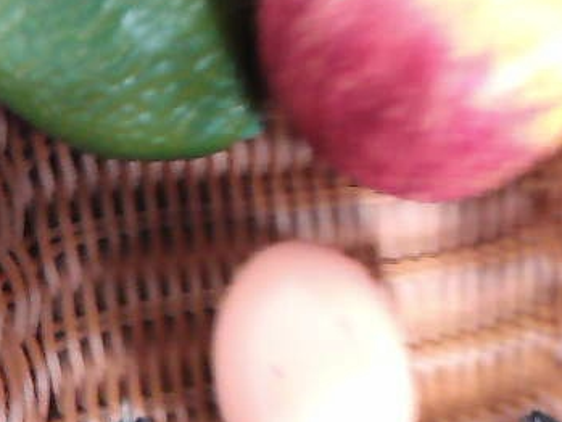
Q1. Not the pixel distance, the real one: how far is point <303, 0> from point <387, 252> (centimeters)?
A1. 8.2 centimeters

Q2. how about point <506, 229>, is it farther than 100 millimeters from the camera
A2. Yes

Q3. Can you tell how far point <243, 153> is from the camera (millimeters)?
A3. 187 millimeters

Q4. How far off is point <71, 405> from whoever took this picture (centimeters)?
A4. 18.3 centimeters

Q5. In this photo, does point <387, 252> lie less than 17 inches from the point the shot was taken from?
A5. Yes

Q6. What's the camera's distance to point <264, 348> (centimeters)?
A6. 14.8 centimeters

